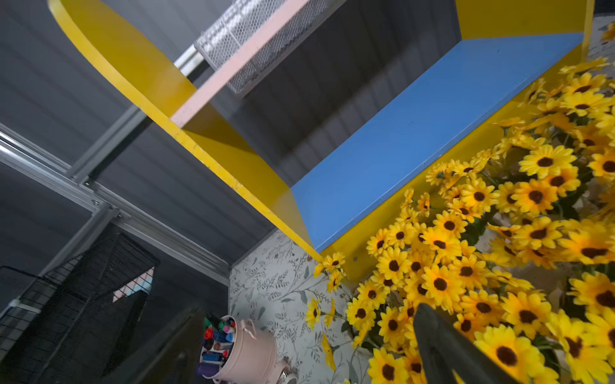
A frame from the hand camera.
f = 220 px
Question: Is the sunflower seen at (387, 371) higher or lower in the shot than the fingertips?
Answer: lower

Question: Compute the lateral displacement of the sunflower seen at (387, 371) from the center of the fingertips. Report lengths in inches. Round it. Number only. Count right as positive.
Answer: 3

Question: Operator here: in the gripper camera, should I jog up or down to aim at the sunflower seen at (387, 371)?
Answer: down

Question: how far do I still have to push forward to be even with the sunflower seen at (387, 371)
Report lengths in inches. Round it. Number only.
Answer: 2

